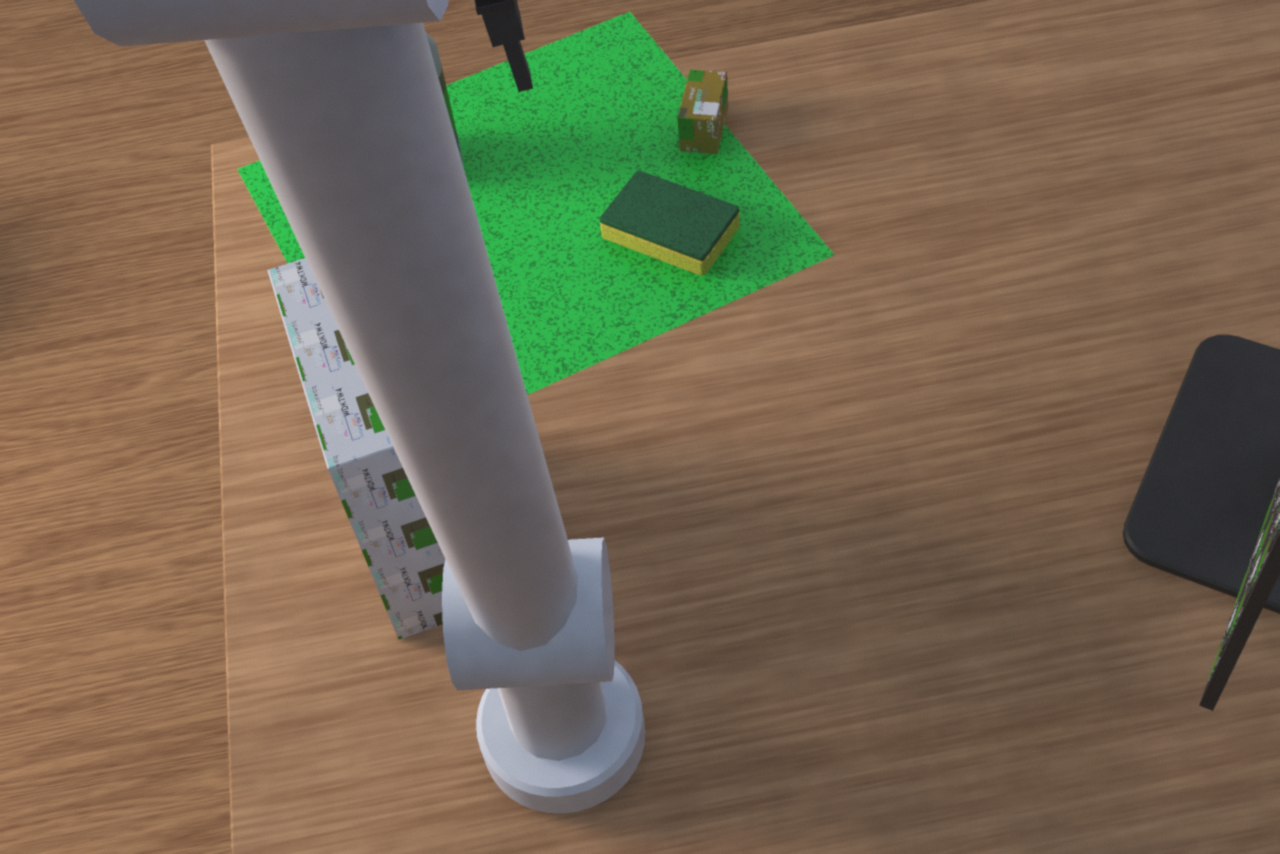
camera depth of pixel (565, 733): 38.3 in
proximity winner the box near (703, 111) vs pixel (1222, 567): pixel (1222, 567)
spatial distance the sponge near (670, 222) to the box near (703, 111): 4.6 in
